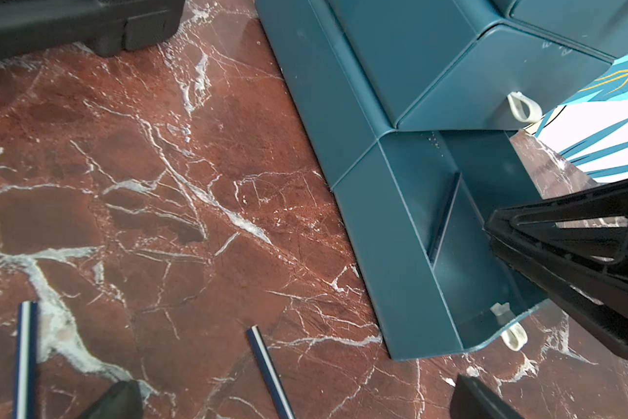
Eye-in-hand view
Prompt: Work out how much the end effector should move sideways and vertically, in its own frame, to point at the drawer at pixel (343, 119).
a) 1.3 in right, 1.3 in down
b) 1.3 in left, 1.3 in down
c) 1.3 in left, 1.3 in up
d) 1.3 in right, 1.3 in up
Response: d)

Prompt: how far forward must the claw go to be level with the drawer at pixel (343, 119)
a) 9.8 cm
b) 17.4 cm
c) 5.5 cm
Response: b)

